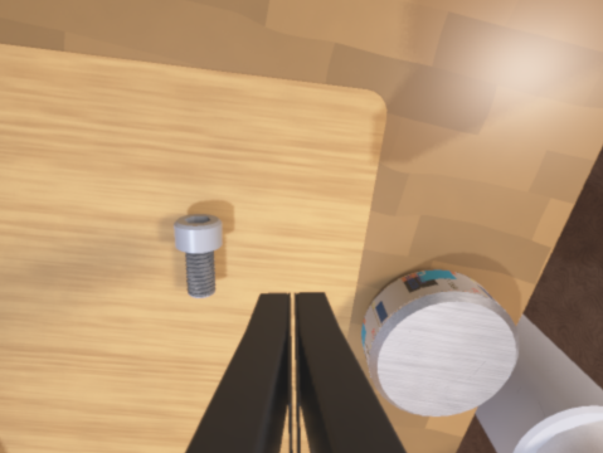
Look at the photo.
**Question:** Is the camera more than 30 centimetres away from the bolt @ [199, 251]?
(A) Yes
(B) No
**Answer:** (B) No

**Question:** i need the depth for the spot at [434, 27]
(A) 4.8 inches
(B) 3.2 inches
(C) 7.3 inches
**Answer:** (C) 7.3 inches

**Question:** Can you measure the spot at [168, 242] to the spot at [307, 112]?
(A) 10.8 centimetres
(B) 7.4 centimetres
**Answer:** (A) 10.8 centimetres

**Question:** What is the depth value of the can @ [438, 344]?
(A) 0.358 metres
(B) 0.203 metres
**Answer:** (B) 0.203 metres

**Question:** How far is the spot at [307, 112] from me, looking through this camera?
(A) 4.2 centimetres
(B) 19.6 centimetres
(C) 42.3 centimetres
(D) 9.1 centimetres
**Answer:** (B) 19.6 centimetres

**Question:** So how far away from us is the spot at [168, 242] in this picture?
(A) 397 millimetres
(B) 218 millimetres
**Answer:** (B) 218 millimetres

